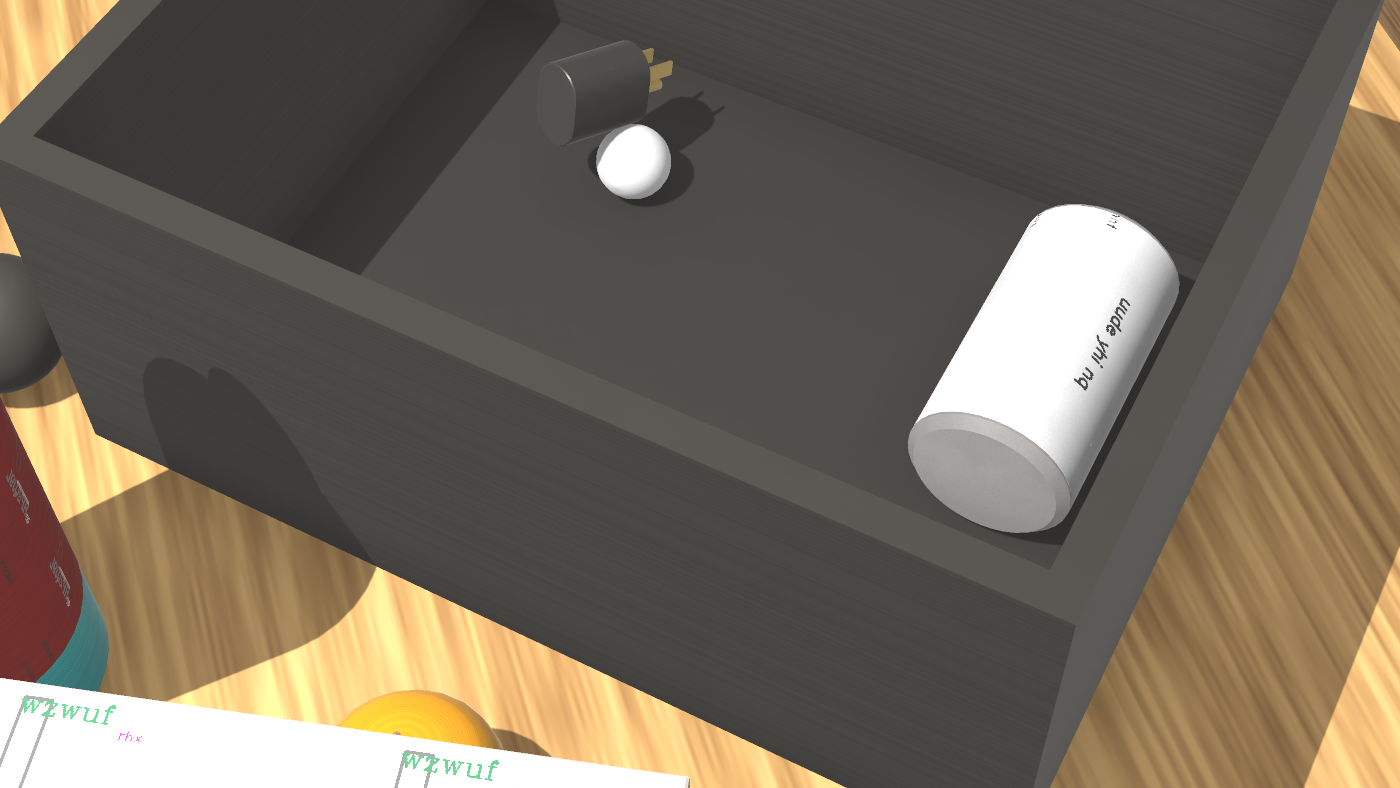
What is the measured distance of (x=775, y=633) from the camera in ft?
2.33

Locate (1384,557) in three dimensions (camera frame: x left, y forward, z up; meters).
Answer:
(-0.263, 0.827, -0.063)

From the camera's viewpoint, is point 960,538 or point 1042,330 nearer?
point 960,538

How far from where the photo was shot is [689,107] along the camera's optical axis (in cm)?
96.5

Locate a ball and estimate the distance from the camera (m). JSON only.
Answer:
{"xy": [633, 161], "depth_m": 0.909}

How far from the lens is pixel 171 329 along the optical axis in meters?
0.76

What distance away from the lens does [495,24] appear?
1.00m

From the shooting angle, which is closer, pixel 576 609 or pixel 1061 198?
pixel 576 609

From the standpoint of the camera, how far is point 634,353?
884 millimetres

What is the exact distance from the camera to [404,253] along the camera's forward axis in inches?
36.10

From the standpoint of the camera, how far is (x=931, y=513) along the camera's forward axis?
2.747 feet

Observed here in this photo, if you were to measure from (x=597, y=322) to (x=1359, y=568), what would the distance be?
318mm

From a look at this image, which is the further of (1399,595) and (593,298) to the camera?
(593,298)

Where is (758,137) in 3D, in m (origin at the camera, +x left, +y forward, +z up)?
(-0.026, 0.954, 0.114)

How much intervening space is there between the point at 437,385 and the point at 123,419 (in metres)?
0.20

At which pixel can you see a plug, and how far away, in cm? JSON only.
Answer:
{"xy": [597, 91], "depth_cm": 88.9}

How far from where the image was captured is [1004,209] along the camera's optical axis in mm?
928

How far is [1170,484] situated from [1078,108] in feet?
0.66

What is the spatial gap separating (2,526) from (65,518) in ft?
0.48
